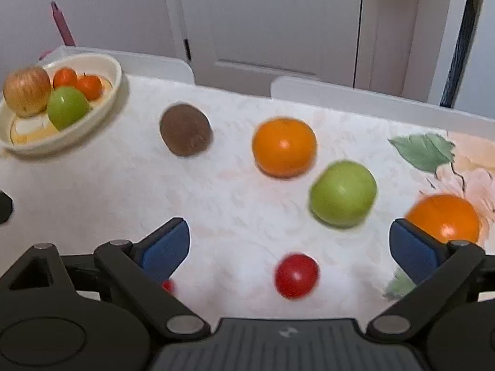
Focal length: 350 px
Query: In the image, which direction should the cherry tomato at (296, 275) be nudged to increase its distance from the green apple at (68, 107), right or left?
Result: right
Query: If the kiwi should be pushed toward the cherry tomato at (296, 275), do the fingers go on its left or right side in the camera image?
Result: left
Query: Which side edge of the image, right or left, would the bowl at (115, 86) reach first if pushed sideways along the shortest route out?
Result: left
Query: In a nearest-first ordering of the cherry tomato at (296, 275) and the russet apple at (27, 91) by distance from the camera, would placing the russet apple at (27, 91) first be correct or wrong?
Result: wrong
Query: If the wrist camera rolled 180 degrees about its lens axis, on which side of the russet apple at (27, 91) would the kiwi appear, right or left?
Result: left
